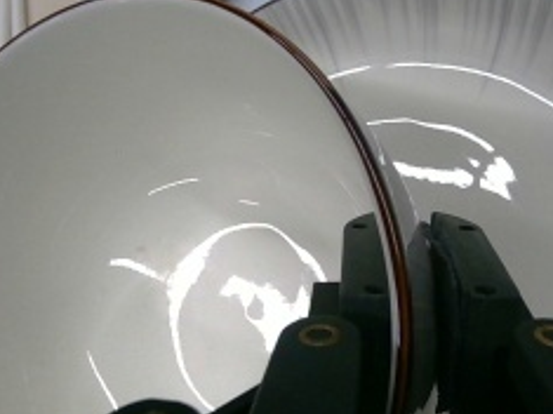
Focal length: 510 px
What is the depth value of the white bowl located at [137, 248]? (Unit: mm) About 186 mm
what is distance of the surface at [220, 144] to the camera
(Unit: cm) About 16.3 cm
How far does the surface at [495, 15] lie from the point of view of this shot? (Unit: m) About 0.135 m
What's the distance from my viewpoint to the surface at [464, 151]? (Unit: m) About 0.144 m
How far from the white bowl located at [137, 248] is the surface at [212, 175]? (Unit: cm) About 4.0 cm
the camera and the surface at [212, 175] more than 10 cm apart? Yep
